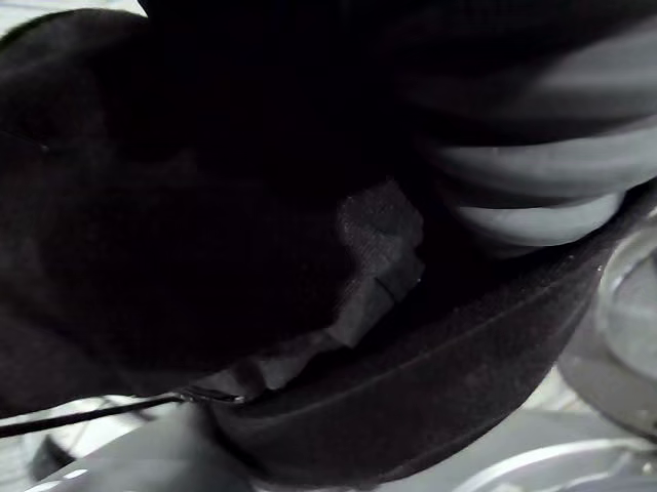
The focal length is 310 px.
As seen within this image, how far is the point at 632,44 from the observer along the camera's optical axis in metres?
0.038

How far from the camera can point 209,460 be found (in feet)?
0.401

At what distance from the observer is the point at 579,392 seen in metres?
0.478

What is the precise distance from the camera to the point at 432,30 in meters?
0.044

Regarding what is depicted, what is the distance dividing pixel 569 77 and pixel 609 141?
15 mm

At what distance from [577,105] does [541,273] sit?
0.126ft

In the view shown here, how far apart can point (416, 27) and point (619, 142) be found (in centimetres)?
3.7

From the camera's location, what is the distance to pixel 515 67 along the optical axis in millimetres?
43

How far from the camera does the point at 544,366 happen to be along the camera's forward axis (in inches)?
3.61

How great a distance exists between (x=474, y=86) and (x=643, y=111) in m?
0.026

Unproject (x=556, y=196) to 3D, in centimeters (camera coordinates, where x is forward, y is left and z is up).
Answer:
(5.6, -4.1, 1.1)

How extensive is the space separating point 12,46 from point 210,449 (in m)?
0.137

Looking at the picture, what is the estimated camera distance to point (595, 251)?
6.8 cm

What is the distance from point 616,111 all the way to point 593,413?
0.583 metres

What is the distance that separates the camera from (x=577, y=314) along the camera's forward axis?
87 mm

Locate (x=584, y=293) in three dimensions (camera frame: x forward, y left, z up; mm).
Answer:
(76, -62, -9)

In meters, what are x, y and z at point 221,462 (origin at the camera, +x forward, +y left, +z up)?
(0.121, 0.044, -0.080)

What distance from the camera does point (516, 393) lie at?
3.41 inches
